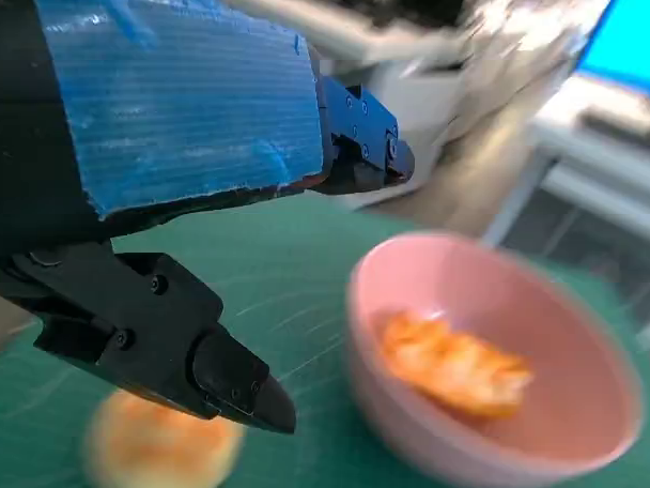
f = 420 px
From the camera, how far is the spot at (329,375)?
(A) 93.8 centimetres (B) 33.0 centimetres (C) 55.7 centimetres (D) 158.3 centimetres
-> B
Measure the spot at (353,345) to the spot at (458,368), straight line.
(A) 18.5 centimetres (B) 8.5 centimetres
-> B
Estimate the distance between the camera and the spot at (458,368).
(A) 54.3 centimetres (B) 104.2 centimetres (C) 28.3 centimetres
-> C
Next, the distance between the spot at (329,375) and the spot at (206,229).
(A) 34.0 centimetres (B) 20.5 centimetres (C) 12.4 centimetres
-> B
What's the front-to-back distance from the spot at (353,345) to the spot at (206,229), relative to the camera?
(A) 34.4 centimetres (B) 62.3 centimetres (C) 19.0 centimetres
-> C
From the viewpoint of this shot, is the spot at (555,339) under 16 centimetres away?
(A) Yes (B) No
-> B
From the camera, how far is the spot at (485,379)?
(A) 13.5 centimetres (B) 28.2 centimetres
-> B
